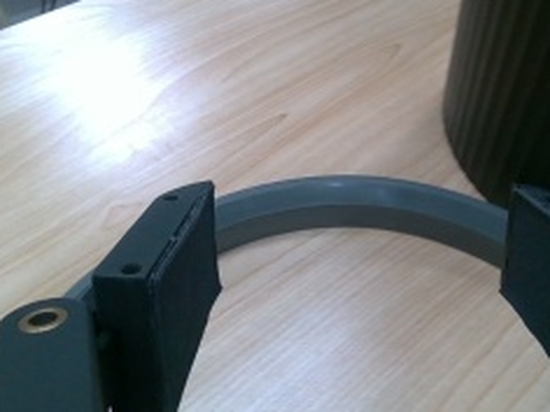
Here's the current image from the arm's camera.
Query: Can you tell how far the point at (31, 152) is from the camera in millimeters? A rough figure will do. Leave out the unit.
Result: 270
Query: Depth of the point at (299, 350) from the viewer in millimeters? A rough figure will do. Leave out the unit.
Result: 197
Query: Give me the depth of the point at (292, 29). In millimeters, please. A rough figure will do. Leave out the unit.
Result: 331
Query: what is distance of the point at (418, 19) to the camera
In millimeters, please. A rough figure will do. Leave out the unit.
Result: 334
